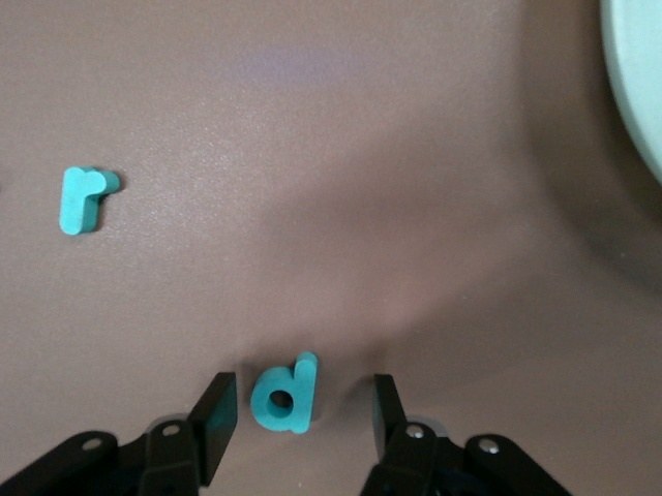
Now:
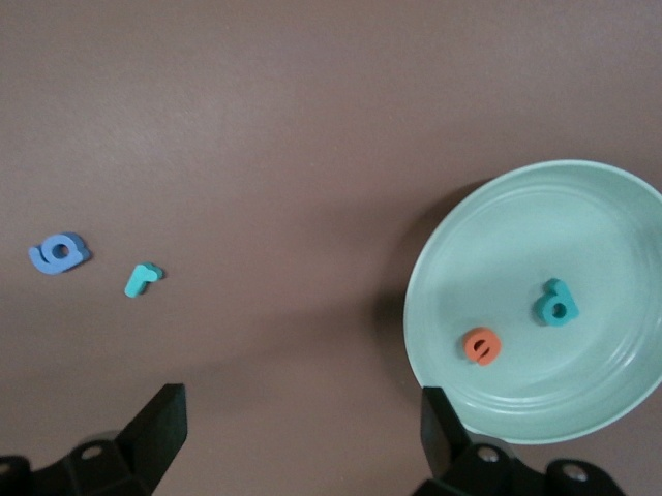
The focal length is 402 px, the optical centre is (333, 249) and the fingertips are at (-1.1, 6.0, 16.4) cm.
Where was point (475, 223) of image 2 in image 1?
out of view
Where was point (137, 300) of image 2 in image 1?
[91, 243]
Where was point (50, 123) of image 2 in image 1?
out of view
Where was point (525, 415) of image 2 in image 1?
out of view
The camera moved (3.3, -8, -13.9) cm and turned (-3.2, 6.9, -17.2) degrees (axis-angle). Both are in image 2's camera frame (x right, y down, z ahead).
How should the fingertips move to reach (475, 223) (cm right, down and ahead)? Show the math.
Same point in image 1: out of view, so can't triangulate
Estimated depth ≈ 26.8 cm
Right of the camera = (x − centre x) × depth / focal length = (475 − 333) × 26.8 / 402 = 9.5 cm
Down from the camera = (y − centre y) × depth / focal length = (223 − 249) × 26.8 / 402 = -1.7 cm
From the fingertips = (right, down, depth) − fingertips = (9.5, -1.7, 26.8) − (-1.1, 6.0, 16.4) = (10.6, -7.7, 10.4) cm
Would closing now pinch that exact spot? no
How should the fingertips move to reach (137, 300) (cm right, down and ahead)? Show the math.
Same point in image 1: (91, 243)
Lens distortion: small
Corrected for the turn = (91, 243) rotated by (3.2, -6.9, 17.2) degrees = (36, 134)
Disparity in y = 134 − 300 = -166 px
Pixels from centre = 134 − 249 = -115 px
Depth = (focal length × move down − pixels from centre × move ahead) / disparity = (402 × (-8) − (-115) × (-13.9)) / (-166) = (-3216 − 1598.5) / (-166) = -4814.5 / (-166) = 29.0 cm
Right of the camera ≈ -14.3 cm
Down from the camera ≈ 3.7 cm
From the fingertips = (right, down, depth) − fingertips = (-14.3, 3.7, 29.0) − (-1.1, 6.0, 16.4) = (-13.2, -2.3, 12.6) cm
Would closing now pinch that exact spot? no
